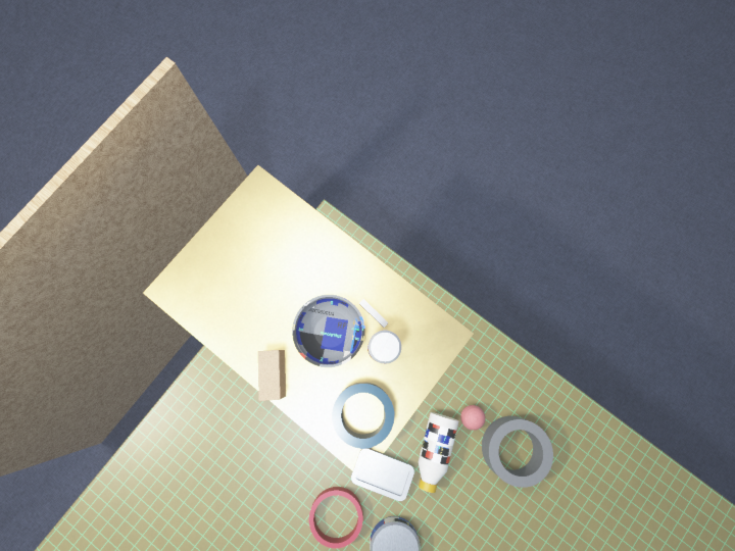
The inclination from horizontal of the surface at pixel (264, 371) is 0°.
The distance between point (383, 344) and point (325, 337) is 17 cm.
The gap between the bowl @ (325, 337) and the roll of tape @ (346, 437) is 4 cm.
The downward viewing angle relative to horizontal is 80°.
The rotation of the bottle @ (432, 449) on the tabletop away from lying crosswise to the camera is 74°.
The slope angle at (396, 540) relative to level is 0°.
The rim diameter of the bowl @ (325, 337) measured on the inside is 12 cm.
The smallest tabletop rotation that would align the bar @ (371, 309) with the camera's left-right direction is 44°.
